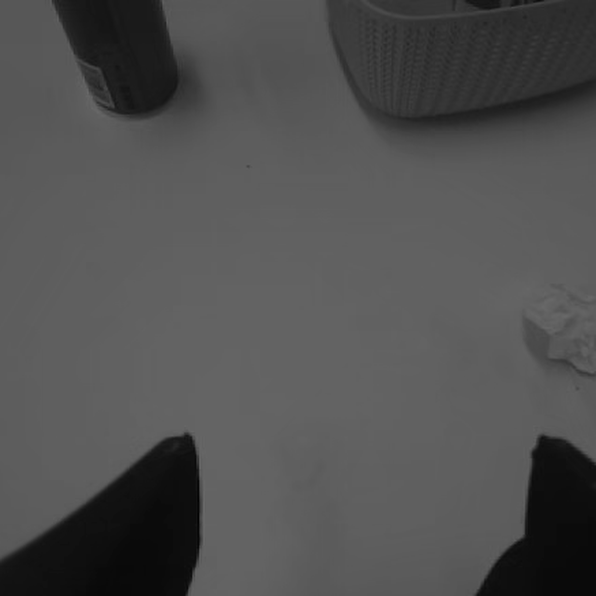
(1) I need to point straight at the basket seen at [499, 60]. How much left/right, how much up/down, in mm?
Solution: 79 mm to the right and 71 mm up
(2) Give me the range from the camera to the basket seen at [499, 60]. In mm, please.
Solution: approx. 377 mm
